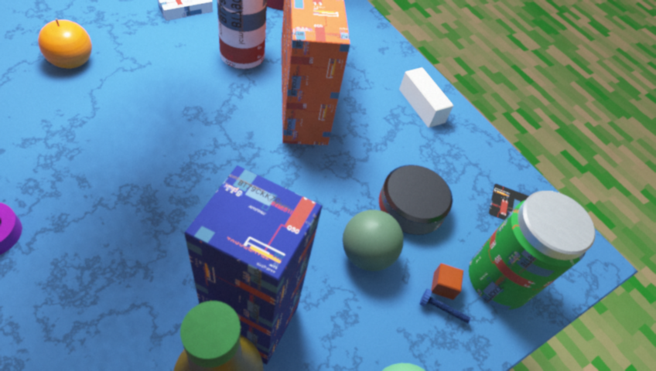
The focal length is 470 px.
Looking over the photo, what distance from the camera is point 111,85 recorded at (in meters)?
0.640

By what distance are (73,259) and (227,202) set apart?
0.265 metres

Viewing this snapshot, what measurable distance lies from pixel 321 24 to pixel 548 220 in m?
0.304

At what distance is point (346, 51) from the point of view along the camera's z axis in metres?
0.506

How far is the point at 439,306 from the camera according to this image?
0.509 meters

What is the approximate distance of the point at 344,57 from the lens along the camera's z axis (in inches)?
20.19

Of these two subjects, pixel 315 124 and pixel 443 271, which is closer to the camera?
pixel 443 271

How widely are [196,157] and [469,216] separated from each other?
13.74 inches

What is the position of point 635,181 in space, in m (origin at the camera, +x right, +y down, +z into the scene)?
(1.000, -0.014, 1.544)

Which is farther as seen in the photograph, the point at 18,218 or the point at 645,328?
the point at 645,328

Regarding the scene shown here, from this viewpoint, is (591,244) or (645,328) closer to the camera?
(591,244)

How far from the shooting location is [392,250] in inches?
19.35

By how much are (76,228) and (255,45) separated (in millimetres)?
332

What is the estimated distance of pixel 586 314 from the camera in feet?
4.056

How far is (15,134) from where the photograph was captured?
573 millimetres

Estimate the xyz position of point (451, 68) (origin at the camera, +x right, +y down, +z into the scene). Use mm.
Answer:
(454, -431, 1747)

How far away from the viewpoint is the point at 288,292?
14.74 inches

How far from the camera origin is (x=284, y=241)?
316mm

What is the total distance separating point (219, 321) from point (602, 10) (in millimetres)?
2447

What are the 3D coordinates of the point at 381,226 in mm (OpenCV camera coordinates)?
(56, 42, 491)

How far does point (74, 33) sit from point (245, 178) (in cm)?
42.6

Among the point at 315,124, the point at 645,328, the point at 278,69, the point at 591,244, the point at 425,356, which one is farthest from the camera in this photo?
the point at 645,328

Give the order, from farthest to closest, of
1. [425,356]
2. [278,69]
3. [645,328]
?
[645,328] → [278,69] → [425,356]
